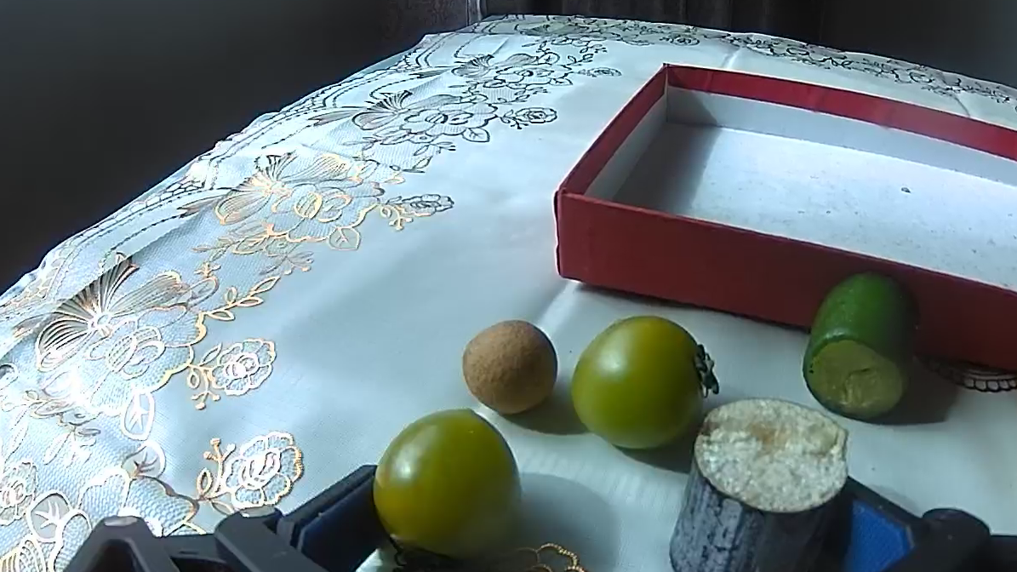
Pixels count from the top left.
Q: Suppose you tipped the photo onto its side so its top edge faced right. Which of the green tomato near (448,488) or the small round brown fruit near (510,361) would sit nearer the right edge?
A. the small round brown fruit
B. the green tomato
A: A
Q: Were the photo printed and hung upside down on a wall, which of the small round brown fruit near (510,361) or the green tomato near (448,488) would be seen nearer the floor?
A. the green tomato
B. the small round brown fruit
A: B
